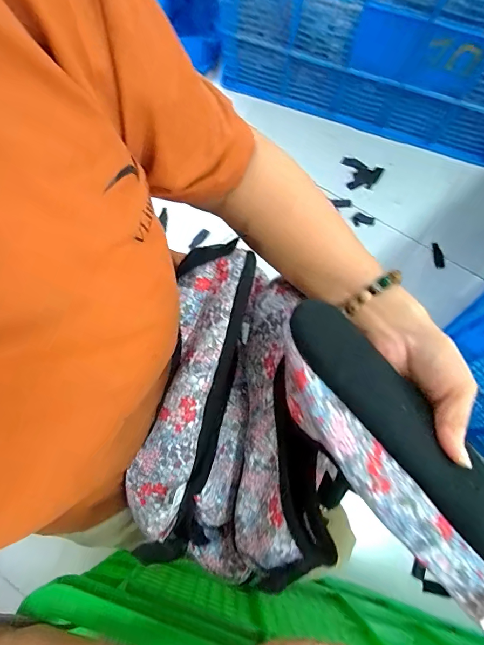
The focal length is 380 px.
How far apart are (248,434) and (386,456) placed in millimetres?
120

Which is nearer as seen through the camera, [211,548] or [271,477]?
[271,477]

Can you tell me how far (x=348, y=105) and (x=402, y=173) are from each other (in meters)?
0.236

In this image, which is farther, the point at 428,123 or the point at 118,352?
the point at 428,123

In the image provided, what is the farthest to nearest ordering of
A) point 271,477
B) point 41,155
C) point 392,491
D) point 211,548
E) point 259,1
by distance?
point 259,1, point 211,548, point 271,477, point 392,491, point 41,155

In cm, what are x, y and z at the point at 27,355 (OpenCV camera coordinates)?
(-10.8, 1.8, 18.5)

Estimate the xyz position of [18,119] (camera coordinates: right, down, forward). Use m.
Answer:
(-0.096, -0.085, 0.166)

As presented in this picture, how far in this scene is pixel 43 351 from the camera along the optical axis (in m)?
0.192

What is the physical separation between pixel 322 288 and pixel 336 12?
912mm

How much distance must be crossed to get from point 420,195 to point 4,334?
1.175 m

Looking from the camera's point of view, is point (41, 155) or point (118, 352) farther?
point (118, 352)

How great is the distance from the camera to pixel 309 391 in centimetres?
24.2

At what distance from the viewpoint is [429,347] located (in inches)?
11.11

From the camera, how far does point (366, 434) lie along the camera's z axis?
0.792 ft

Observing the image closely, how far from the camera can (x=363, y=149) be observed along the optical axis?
1.121m

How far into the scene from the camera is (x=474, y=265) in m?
1.065

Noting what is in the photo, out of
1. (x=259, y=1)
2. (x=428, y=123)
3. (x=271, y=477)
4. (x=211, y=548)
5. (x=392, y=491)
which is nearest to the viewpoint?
(x=392, y=491)

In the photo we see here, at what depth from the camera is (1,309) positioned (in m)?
0.174

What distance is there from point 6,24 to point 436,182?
1183mm

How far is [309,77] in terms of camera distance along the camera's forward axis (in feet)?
3.547

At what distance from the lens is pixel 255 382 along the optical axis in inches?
13.25

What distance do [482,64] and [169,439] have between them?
1082 millimetres

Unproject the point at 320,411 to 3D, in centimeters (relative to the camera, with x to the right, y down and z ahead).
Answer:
(4.8, 5.8, 23.9)
